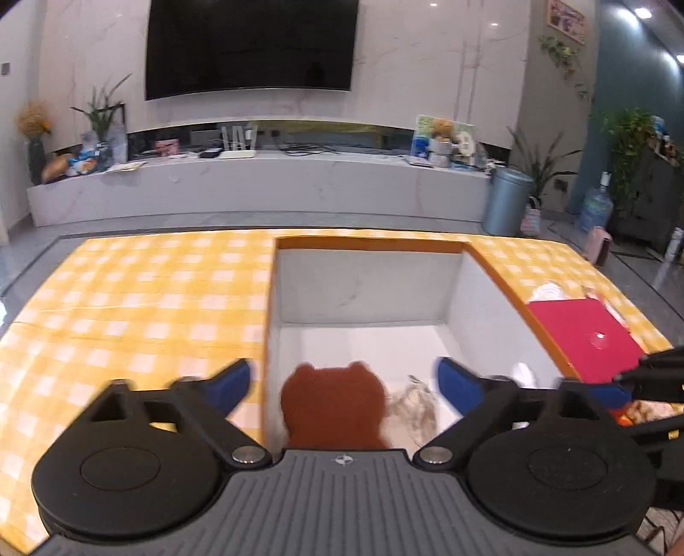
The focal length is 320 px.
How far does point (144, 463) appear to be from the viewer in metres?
0.05

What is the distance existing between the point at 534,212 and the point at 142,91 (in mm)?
2615

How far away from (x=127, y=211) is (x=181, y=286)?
1659mm

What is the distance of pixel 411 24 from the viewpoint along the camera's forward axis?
54.87 inches

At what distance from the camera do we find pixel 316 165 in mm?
1626

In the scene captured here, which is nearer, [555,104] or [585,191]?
[555,104]

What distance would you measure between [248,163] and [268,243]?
48.82 inches

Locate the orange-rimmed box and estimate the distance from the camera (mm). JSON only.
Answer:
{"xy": [372, 245], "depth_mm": 329}

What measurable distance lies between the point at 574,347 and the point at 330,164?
5.293 ft

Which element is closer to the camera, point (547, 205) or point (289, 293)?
point (289, 293)

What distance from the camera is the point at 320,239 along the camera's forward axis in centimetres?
31.8

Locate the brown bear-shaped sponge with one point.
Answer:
[336, 404]

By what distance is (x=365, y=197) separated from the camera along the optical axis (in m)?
1.76

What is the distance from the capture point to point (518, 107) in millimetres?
1723

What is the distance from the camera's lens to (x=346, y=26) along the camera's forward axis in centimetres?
131.1

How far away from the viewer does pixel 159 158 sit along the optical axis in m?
1.59

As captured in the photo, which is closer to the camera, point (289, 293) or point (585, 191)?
point (289, 293)

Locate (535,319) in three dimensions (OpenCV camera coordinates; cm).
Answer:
(15.9, 2.7, 23.2)

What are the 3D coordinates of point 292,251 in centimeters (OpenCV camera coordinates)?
(-5.3, -3.5, 32.0)
